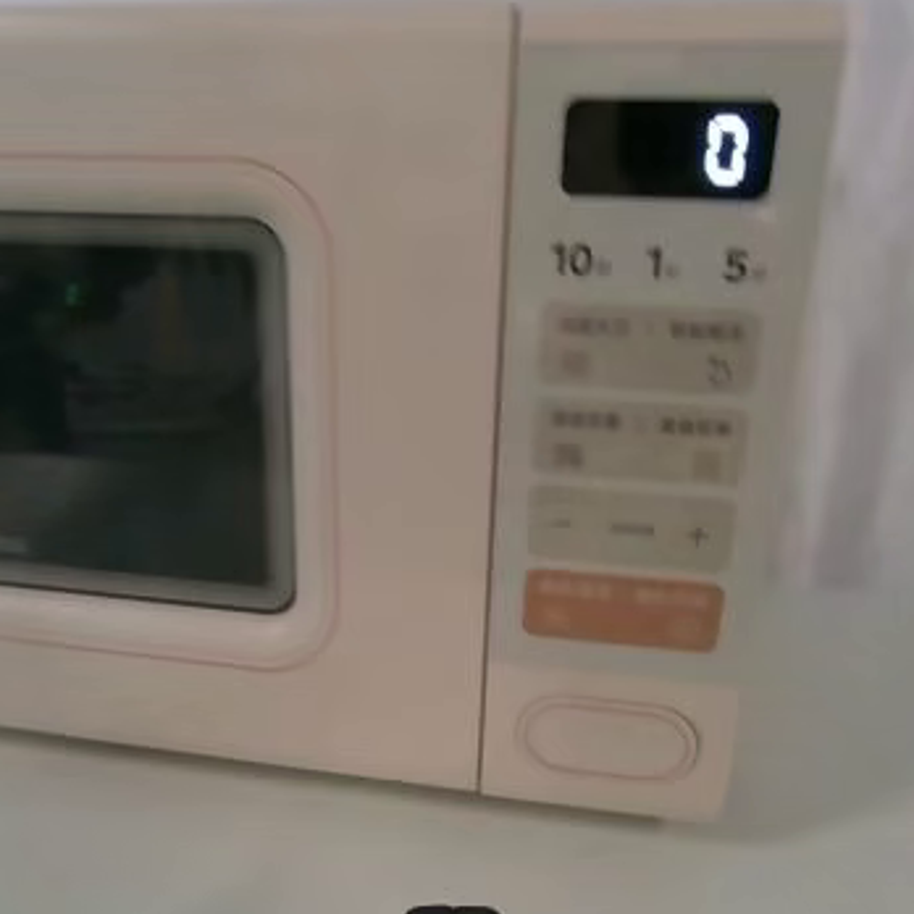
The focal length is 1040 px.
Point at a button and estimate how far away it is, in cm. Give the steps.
Position in the image: (610, 736)
Edge pixels: (520, 732), (701, 745)
Apparent span = sqrt((701 - 520)^2 + (745 - 732)^2) = 181 px
Real span: about 5.7 cm
Depth = focal length * real span / apparent span = 1040 * 5.7 / 181 = 32.8 cm
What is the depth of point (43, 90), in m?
0.28
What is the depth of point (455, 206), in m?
0.27
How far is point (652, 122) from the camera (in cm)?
25.3
